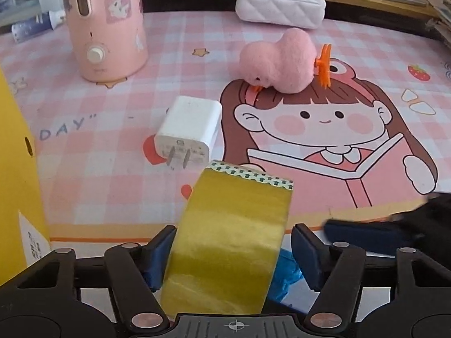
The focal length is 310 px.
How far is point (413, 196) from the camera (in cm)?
23.3
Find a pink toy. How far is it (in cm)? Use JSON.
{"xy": [284, 64], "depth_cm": 27.6}
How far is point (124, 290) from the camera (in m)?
0.070
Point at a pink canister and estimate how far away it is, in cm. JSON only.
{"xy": [102, 7], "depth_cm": 24.2}
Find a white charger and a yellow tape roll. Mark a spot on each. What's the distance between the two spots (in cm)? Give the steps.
White charger: pixel (190, 131), depth ≈ 22.9 cm
Yellow tape roll: pixel (231, 239), depth ≈ 11.6 cm
Difference across the image ≈ 6.2 cm
Depth difference = 22.9 - 11.6 = 11.3 cm
Total distance = √(difference across the image² + depth difference²) = √(6.2² + 11.3²) = 12.9 cm
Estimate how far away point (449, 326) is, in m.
0.048
